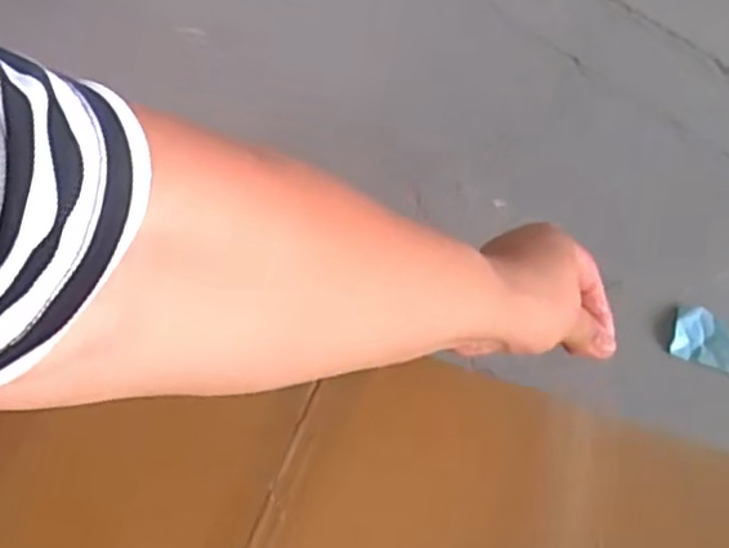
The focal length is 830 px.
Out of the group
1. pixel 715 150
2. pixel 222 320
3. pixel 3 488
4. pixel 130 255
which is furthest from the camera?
pixel 715 150

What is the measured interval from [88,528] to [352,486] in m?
0.165

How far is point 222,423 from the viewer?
509 millimetres

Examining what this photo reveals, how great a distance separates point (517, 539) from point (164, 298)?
1.123 feet

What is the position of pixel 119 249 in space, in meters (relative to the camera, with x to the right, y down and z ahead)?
(-0.075, -0.007, 0.254)

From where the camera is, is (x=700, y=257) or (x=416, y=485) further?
(x=700, y=257)

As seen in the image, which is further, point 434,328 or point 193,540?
point 193,540

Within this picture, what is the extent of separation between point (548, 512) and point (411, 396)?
11.2 centimetres

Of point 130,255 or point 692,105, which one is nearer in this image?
point 130,255

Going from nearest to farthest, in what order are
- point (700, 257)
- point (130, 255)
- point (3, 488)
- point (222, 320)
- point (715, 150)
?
point (130, 255)
point (222, 320)
point (3, 488)
point (700, 257)
point (715, 150)

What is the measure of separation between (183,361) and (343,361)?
0.304 ft

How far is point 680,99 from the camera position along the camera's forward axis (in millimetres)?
1819

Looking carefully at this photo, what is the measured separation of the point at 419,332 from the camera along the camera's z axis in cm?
39.7

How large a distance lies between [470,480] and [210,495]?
0.541 feet

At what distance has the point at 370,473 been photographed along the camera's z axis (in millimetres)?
545

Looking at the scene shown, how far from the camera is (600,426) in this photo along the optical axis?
0.516 metres

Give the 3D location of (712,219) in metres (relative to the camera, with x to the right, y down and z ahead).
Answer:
(0.604, -0.094, 1.443)

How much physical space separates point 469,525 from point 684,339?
0.820 meters

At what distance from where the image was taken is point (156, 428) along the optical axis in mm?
508

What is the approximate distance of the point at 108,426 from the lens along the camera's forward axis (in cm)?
50.2

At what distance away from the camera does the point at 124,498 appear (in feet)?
1.676

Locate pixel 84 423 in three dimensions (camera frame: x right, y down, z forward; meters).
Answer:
(-0.168, 0.089, 0.499)

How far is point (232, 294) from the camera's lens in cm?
28.8
